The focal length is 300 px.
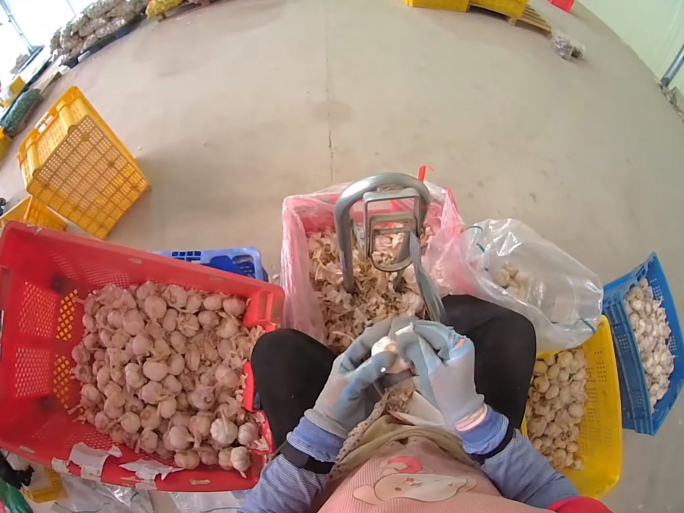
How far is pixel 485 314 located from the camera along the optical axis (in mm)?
473

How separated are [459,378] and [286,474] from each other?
0.778 feet

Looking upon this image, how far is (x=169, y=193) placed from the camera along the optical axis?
1056 mm

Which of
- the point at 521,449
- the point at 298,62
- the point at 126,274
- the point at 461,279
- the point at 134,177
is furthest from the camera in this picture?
the point at 298,62

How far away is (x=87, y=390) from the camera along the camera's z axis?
40.6cm

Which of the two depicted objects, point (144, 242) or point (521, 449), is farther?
point (144, 242)

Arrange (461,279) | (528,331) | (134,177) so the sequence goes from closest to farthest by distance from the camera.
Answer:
(528,331) → (461,279) → (134,177)

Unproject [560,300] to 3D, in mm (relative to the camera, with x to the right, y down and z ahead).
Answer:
(532, 100, 576)

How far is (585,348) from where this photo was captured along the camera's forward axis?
0.633 metres

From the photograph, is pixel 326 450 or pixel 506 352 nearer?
pixel 326 450

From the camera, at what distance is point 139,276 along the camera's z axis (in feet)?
1.766

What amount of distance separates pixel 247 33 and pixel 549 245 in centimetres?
179.3

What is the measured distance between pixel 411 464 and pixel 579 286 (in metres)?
0.516

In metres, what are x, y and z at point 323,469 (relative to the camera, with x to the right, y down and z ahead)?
(-0.021, 0.268, 0.305)

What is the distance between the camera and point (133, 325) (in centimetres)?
49.7

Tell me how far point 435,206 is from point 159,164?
3.776 ft

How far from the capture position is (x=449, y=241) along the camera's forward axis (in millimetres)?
668

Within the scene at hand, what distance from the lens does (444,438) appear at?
0.371 m

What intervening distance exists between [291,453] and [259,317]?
0.989ft

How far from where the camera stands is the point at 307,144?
1.121 metres

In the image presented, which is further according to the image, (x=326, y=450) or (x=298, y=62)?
(x=298, y=62)

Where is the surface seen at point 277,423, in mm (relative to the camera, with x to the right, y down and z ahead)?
(-102, 265, 411)

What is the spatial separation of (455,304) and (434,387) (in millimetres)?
377
